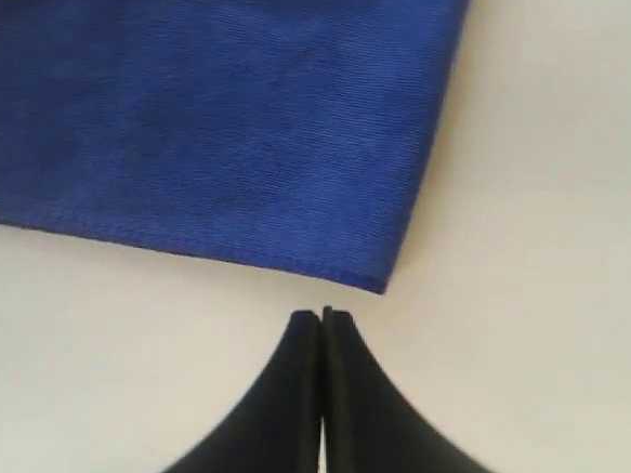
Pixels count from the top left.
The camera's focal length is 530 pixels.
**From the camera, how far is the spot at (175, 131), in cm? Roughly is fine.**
about 22 centimeters

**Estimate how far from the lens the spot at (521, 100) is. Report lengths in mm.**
about 229 millimeters

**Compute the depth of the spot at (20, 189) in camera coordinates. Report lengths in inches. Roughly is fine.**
about 9 inches

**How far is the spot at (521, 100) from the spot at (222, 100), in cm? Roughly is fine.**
about 13 centimeters

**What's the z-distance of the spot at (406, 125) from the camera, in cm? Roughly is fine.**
about 22 centimeters

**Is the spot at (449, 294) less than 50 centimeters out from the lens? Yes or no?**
yes

